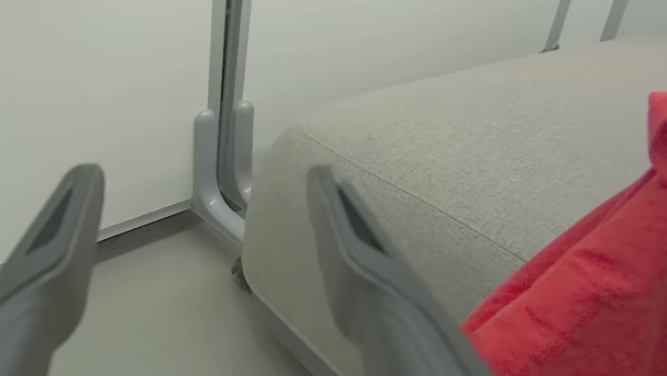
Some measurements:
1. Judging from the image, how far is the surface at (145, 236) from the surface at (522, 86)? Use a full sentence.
Measured point to point, the surface at (145, 236) and the surface at (522, 86) are 63.8 centimeters apart.
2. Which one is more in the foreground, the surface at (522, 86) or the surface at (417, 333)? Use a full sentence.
Of the surface at (417, 333) and the surface at (522, 86), the one nearer the lens is the surface at (417, 333).
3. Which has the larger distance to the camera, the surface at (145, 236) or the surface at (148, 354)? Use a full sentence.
Depth comparison of the surface at (145, 236) and the surface at (148, 354): the farther is the surface at (145, 236).
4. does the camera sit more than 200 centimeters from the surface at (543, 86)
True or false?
false
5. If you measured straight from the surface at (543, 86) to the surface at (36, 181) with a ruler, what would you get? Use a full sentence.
A straight line from the surface at (543, 86) to the surface at (36, 181) would be 66.9 centimeters long.
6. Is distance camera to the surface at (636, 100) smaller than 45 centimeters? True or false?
false
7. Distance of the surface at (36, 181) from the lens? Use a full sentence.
The surface at (36, 181) is at a depth of 67.1 centimeters.
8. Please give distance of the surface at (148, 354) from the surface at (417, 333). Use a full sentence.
The distance separating the surface at (148, 354) and the surface at (417, 333) is roughly 72.0 centimeters.
